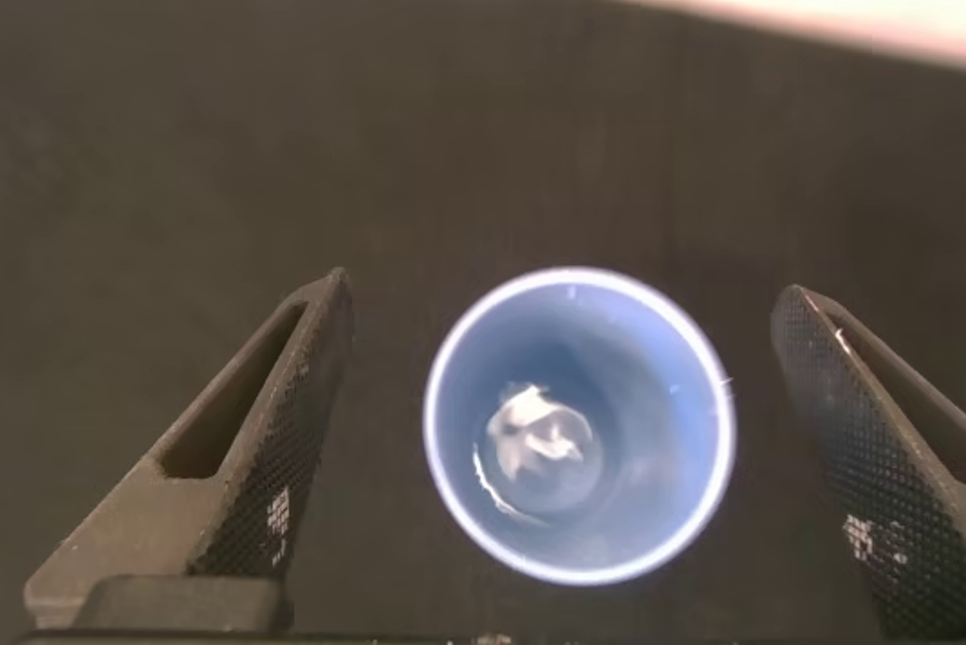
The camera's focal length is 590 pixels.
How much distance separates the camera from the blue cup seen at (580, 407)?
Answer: 9.5in
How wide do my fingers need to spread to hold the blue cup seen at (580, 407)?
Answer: 3.1in
